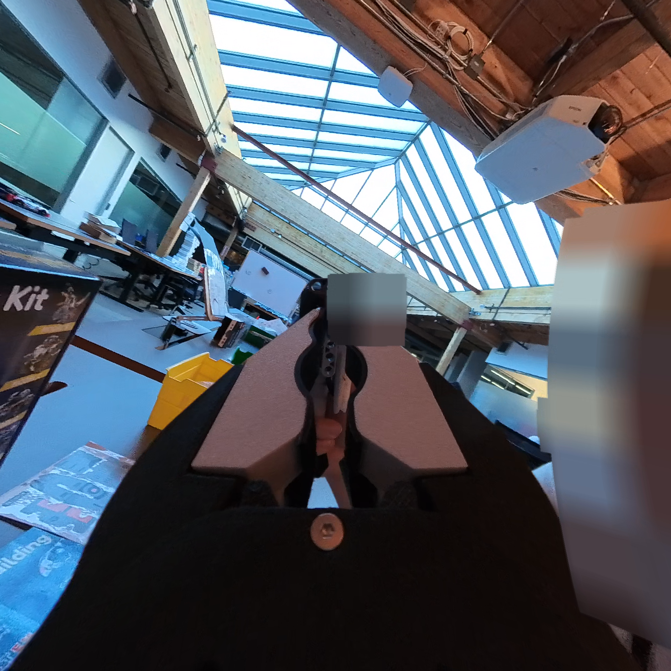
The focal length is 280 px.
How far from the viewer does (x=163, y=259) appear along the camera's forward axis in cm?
431.9

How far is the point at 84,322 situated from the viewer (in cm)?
261.2

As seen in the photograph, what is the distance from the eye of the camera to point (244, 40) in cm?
411.7

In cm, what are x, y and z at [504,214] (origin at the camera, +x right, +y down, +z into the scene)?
(293.3, -210.4, 487.7)

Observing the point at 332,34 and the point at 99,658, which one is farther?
the point at 332,34

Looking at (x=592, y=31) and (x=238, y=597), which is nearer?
(x=238, y=597)

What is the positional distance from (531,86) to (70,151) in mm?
6183

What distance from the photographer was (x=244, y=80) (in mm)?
4831

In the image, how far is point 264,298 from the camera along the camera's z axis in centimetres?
397.3

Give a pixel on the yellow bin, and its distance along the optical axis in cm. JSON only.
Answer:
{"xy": [188, 384], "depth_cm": 46.1}

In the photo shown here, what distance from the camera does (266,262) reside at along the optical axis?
12.871 feet

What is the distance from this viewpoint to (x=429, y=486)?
61 millimetres

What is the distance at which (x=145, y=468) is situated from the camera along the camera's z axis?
0.065 metres

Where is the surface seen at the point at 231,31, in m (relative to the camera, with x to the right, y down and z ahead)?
(-1.497, -4.361, 4.040)

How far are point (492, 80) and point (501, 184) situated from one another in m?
0.776

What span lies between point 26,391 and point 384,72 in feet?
8.919

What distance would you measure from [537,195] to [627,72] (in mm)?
872
